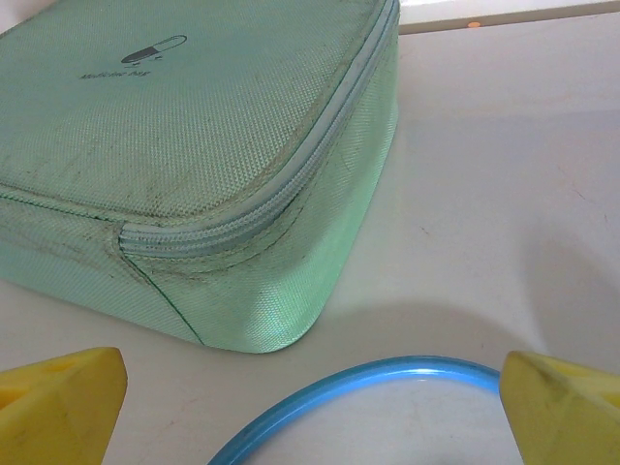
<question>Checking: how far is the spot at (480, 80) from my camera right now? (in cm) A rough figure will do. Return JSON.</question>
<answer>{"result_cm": 30}</answer>
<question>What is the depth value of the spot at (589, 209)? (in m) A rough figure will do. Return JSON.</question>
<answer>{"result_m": 0.21}</answer>
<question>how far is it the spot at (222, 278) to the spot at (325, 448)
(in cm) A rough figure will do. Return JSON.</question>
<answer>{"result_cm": 8}</answer>
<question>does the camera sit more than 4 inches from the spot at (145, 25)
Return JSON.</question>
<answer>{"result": true}</answer>
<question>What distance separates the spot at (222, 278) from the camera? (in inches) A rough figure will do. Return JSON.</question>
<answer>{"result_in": 5}</answer>
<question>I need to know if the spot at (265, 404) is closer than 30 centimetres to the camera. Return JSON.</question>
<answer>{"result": true}</answer>
